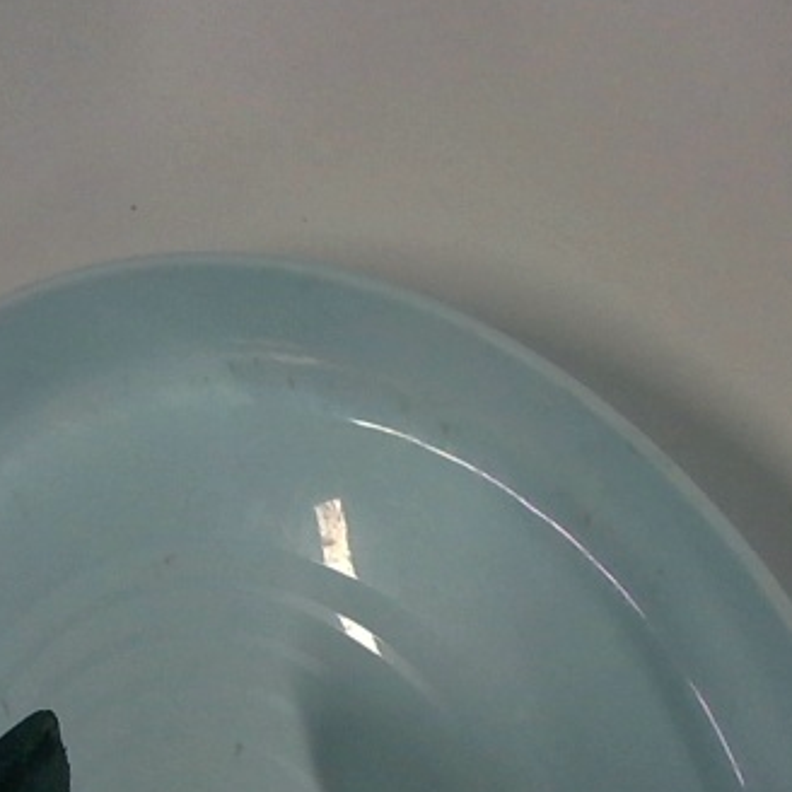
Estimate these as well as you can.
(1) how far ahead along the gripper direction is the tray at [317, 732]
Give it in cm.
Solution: 2 cm
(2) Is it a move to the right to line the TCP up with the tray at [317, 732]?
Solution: no
